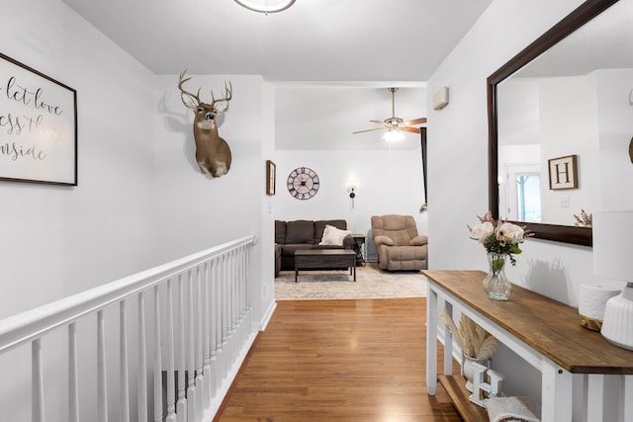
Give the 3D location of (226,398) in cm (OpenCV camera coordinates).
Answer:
(-56, 117, 199)

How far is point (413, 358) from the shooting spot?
8.28 ft

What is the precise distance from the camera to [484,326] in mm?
1346

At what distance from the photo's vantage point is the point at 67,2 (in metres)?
1.98

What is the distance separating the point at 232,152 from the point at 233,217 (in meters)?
0.63

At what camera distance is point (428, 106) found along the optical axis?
3.16 metres

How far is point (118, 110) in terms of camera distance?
2551 mm

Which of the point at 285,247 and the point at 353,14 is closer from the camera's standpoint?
the point at 353,14

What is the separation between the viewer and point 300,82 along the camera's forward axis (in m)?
3.24

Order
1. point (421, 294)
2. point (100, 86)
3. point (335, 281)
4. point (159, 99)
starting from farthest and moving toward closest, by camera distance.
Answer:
point (335, 281) > point (421, 294) > point (159, 99) > point (100, 86)

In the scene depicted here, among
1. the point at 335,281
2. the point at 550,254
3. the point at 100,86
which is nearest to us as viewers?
the point at 550,254

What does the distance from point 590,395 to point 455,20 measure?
2225 millimetres

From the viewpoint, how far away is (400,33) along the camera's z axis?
2.33 m

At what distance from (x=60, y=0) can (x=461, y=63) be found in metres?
2.71

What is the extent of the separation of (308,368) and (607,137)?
2178mm

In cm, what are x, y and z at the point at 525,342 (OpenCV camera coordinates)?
(66, 42, 101)

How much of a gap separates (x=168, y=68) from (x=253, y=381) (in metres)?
2.75

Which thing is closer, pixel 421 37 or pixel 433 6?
pixel 433 6

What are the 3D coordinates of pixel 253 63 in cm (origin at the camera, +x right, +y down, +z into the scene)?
(-56, -130, 283)

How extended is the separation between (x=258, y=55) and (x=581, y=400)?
295cm

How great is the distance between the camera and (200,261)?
1741mm

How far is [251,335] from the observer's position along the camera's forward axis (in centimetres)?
291

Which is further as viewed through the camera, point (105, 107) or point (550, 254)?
point (105, 107)
